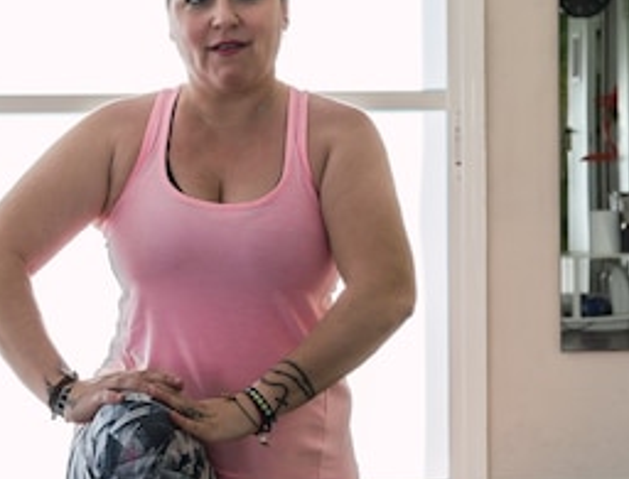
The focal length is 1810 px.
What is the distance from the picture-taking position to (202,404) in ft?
7.50

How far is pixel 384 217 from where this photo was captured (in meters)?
2.35

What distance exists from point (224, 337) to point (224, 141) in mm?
274

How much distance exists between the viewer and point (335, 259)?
238 cm

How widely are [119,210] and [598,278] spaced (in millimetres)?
2258

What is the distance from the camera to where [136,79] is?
4507 mm

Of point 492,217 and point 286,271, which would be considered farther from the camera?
point 492,217

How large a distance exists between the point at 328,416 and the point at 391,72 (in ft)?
7.18

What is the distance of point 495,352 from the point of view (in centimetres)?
449

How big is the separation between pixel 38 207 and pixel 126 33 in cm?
217

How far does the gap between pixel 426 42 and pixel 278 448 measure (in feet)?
7.48

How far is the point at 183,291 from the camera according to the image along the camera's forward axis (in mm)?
2359

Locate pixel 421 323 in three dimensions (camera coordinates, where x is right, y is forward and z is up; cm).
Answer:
(27, 454, -21)

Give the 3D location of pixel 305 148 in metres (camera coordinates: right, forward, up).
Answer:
(-0.01, 2.41, 0.12)

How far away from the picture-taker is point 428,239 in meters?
4.52

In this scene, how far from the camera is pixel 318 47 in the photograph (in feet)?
14.9

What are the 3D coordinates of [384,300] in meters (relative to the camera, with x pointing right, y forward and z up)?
(0.09, 2.33, -0.08)

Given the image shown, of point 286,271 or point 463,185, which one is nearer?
point 286,271

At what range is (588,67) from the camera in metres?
4.43

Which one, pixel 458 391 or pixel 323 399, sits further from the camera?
pixel 458 391

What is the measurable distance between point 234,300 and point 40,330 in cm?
26
